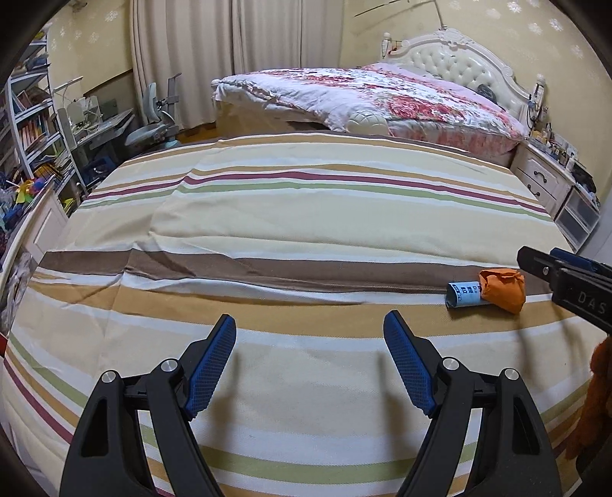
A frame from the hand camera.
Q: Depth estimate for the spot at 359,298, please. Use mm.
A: 149 millimeters
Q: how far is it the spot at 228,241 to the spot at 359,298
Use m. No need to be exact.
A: 0.11 meters
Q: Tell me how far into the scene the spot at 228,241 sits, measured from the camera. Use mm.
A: 182 millimeters
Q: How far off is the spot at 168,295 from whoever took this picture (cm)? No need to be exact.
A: 15 centimeters
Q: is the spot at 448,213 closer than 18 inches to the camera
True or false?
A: true
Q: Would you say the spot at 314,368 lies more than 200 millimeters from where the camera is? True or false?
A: false
